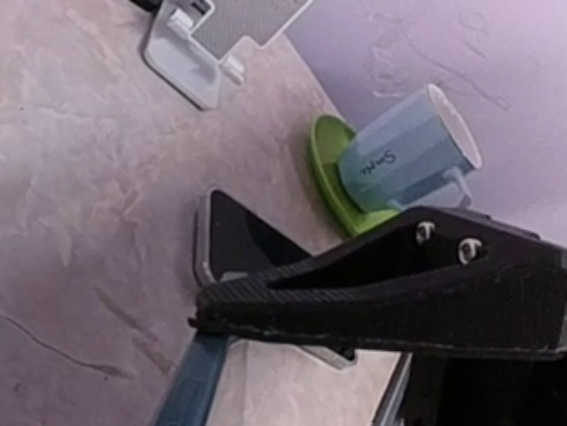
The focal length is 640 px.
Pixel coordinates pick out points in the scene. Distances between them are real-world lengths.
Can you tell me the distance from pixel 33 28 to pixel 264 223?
19.1cm

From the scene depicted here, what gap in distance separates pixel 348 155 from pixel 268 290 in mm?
439

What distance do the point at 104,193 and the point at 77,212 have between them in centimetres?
2.5

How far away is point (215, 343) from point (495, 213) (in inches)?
25.57

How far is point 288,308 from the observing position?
13.0 centimetres

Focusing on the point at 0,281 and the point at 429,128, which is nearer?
the point at 0,281

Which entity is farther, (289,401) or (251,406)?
(289,401)

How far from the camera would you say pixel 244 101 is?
512mm

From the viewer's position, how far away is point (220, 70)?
44.3 centimetres

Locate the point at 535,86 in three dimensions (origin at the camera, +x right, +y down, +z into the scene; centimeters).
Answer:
(28.0, -14.0, 66.8)

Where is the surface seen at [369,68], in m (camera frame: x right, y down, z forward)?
(0.102, -0.166, 0.729)

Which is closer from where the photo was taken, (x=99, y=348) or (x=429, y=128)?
(x=99, y=348)

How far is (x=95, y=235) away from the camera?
30.6cm

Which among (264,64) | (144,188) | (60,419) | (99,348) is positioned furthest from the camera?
(264,64)

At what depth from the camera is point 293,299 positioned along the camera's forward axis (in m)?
0.13

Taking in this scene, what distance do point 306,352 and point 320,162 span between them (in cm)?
17.6

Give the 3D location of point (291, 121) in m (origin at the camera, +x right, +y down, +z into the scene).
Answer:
(0.008, -0.080, 0.561)

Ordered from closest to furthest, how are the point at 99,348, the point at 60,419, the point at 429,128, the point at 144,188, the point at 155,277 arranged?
the point at 60,419
the point at 99,348
the point at 155,277
the point at 144,188
the point at 429,128

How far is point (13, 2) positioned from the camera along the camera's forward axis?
13.48 inches

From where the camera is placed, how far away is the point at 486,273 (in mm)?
127

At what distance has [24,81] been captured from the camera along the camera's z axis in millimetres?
318

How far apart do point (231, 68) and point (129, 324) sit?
218 millimetres

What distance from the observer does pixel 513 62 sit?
0.67 m
